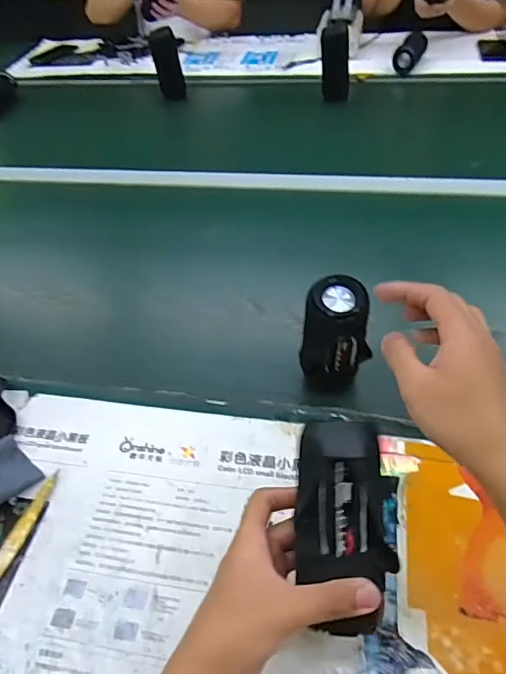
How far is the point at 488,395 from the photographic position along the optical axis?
33.0 cm

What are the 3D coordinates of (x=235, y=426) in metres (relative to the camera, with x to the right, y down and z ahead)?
(-0.020, 0.102, 0.553)

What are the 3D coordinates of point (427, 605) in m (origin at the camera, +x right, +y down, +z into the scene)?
(0.149, 0.229, 0.415)

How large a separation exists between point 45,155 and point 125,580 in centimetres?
124.0

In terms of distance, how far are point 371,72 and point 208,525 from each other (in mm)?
1231

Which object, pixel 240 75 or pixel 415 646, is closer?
pixel 415 646

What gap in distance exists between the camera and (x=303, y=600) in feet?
1.093

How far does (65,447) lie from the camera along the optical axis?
55.0 centimetres

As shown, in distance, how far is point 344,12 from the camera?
1348 millimetres

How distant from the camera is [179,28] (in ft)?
5.311

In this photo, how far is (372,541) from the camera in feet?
1.142

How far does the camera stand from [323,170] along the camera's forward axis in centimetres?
131.1

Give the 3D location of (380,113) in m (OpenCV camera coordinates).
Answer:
(0.345, -0.605, 1.316)

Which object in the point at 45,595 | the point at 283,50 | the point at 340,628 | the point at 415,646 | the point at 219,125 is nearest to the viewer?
the point at 340,628

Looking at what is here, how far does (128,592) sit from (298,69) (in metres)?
1.353

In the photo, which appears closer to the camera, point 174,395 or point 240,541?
point 240,541

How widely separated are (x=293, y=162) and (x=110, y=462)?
1.023 meters

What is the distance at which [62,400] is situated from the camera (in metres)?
0.592

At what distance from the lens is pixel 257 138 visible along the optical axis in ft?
4.270

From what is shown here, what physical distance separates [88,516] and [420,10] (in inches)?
58.82

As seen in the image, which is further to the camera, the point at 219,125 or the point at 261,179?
the point at 219,125

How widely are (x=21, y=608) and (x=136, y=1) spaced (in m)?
1.691

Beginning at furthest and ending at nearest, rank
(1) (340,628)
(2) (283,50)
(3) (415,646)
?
(2) (283,50)
(3) (415,646)
(1) (340,628)
